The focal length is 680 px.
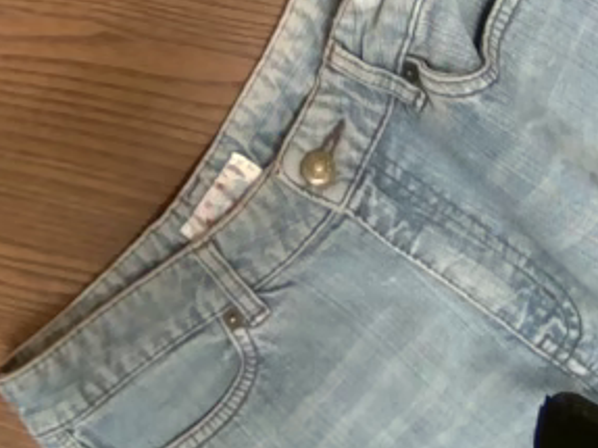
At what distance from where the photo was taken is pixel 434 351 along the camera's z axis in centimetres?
36.8

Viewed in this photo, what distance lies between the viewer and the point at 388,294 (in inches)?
14.27

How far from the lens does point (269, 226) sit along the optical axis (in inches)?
13.96

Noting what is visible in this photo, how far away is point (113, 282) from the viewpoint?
1.175ft

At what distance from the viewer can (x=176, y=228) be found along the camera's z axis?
35.3 centimetres

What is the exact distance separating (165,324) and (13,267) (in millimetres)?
89

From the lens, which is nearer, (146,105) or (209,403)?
(146,105)

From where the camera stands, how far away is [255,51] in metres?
0.340

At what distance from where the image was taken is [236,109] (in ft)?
1.130

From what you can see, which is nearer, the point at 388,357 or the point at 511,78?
the point at 511,78

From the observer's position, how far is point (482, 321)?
36.6cm

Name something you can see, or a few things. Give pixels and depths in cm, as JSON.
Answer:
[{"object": "shorts", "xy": [463, 282], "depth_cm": 36.2}]

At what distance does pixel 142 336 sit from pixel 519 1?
10.14 inches

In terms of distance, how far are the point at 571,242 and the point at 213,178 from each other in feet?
0.604

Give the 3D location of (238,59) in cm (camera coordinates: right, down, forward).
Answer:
(-3.2, -8.4, 34.1)

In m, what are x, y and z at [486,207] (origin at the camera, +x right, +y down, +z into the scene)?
(0.093, -0.009, 0.356)

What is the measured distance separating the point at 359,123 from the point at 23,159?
6.98 inches
